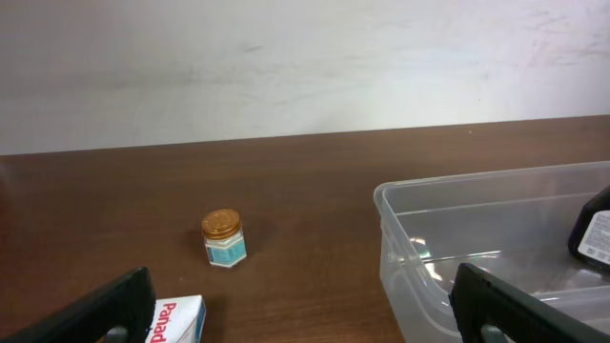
In the approach direction, what's the distance between the fingertips and the container located at column 221, row 223?
Answer: ~18.5 cm
I need the approach-axis distance from the fingertips to the dark bottle.
Answer: ~16.8 cm
Is the target, the dark bottle, left or right of where the fingers are?
Answer: right
Side offset from my fingertips to the container located at column 221, row 223?
Answer: left by 8.4 cm
